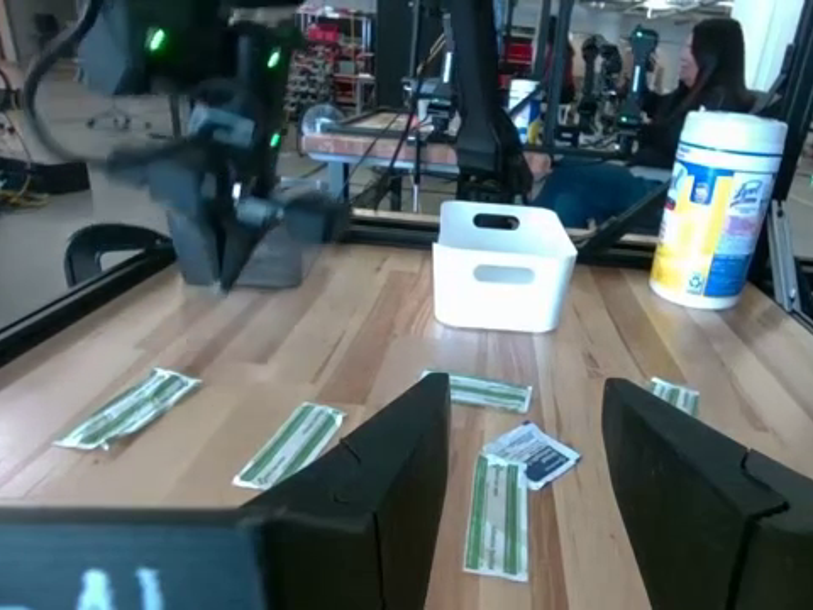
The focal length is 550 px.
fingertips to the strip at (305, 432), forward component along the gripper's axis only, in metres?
roughly 0.225 m
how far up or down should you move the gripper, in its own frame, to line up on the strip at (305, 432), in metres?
down by 0.150 m
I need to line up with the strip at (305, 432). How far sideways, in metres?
left by 0.135 m
